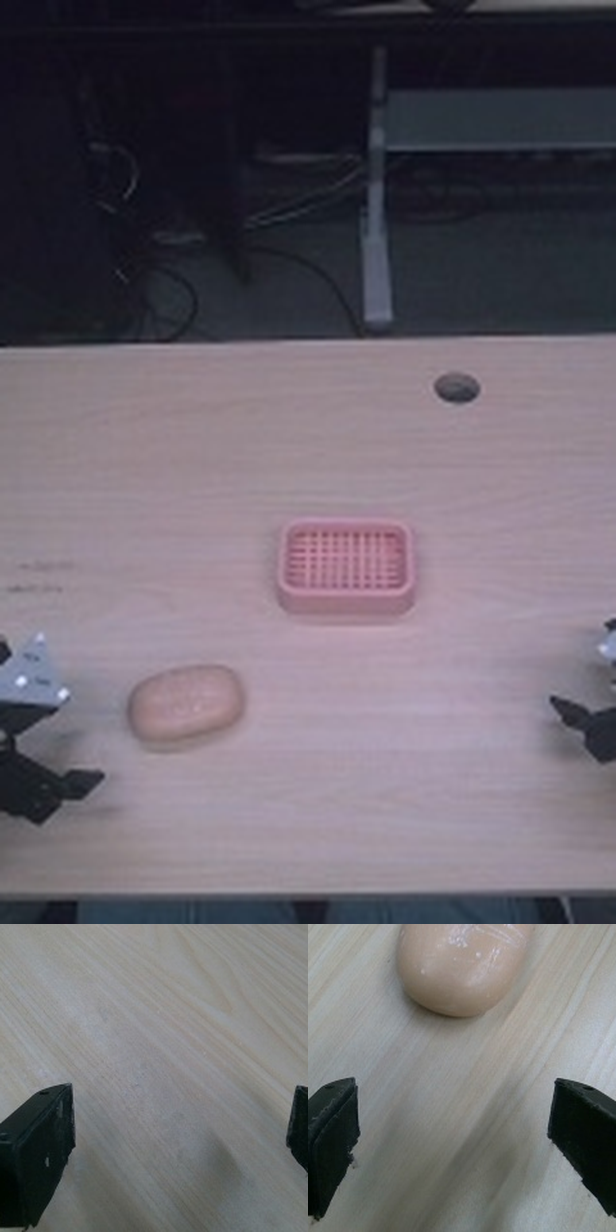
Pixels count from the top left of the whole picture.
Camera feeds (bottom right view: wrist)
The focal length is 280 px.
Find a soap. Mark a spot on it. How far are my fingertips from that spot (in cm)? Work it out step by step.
Where the fingertips would meet: pixel (453, 1096), depth ≈ 11.4 cm
Soap: pixel (464, 964), depth ≈ 11.4 cm
Forward = object depth - fingertip depth = 11.4 - 11.4 = 0.0 cm
Right of the fingertips ≈ 0.4 cm
Down from the fingertips ≈ -5.4 cm
Straight-line distance = √(forward² + right² + down²) = √(0.0² + 0.4² + (-5.4)²) = 5.4 cm
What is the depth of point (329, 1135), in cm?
7.3
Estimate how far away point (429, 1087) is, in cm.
13.1
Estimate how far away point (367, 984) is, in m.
0.142
